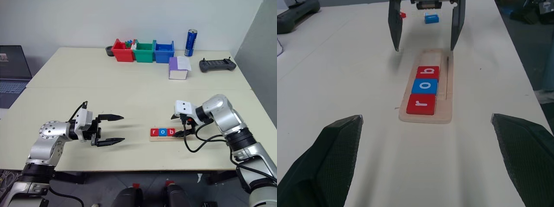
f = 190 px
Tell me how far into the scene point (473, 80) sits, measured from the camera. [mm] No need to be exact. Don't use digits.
Two hundred fifty-six millimetres.
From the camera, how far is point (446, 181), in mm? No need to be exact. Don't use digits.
One hundred fifty-eight millimetres.
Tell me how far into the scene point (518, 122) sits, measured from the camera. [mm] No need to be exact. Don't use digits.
Eighty-two millimetres.
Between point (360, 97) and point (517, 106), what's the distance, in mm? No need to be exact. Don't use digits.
One hundred eighty-nine millimetres.
